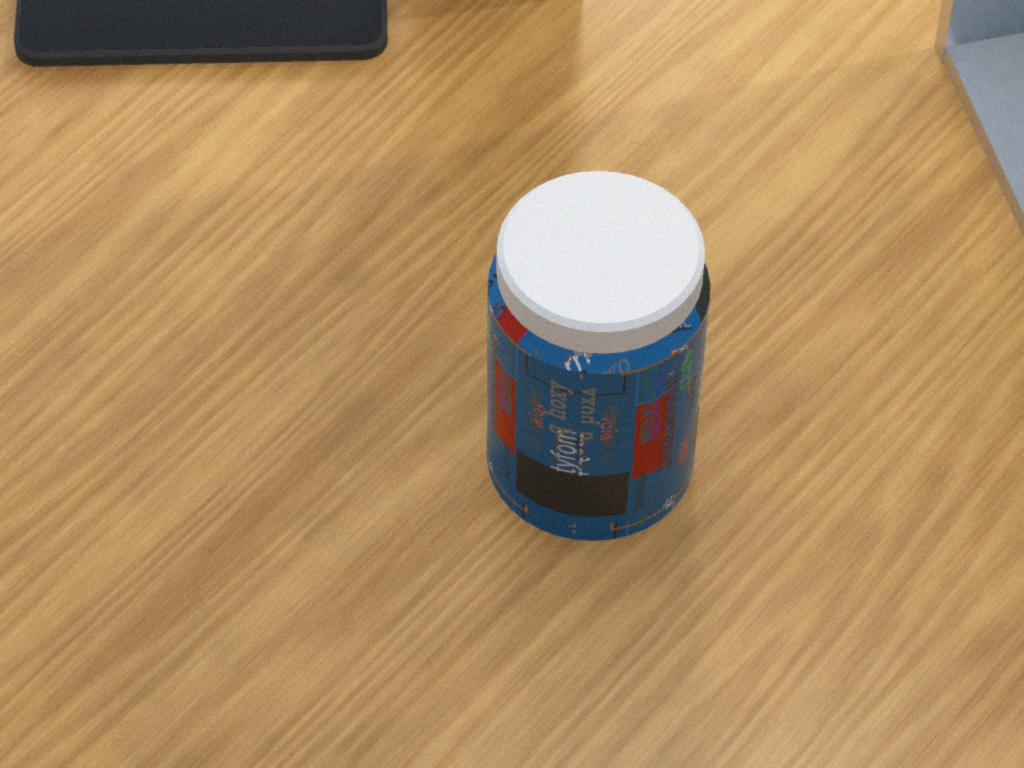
**Quick one: the jar at x=595, y=355 nearer the lens than the spot at pixel x=1017, y=81?
A: No
B: Yes**
B

**Under 110 in from the camera, the spot at pixel x=270, y=41?
A: Yes
B: No**
A

**Could you check if the spot at pixel x=762, y=583 is closer to the camera than 100 in?
A: Yes
B: No**
A

